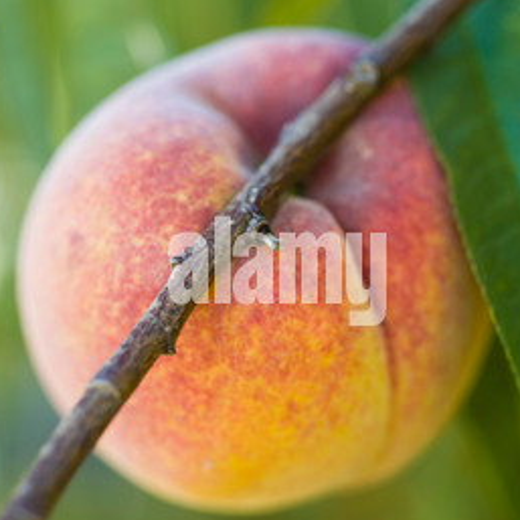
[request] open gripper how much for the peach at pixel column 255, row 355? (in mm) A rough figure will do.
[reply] 71
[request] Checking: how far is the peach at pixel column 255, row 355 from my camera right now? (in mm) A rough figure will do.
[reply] 237
